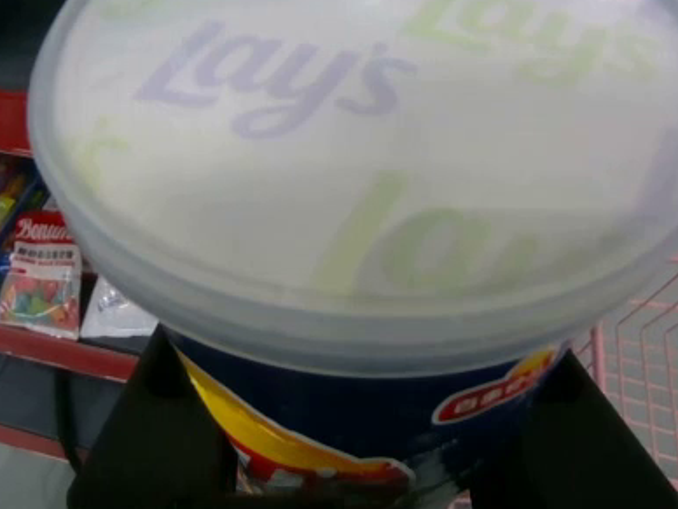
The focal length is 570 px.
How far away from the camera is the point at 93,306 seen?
0.70m

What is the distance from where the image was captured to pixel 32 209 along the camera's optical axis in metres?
0.78

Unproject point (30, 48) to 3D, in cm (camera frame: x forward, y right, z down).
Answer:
(35.0, -19.8, -13.3)

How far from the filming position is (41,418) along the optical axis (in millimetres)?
1043

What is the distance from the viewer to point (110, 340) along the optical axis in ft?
2.27

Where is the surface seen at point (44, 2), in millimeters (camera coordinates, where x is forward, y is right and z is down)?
(377, -204, -174)

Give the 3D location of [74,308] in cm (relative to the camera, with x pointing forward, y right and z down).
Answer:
(70.2, -33.7, 6.9)

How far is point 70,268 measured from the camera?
71.1cm

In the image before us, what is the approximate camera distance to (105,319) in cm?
69.5

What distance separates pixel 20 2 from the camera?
0.38m

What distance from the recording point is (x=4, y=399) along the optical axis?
106.1 cm

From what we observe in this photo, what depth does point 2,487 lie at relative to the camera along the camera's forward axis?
1.05 meters
